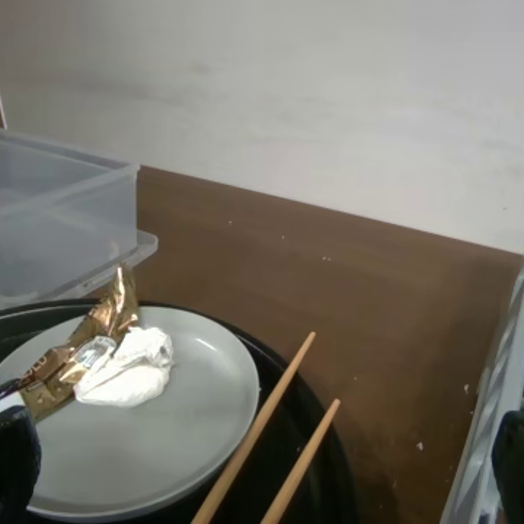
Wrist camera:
How far is the plate at (128, 457) located from the white napkin at (125, 379)? Answer in a sentence. -> That's roughly 49 millimetres.
Wider than 30 millimetres? I mean the white napkin at (125, 379). -> Yes
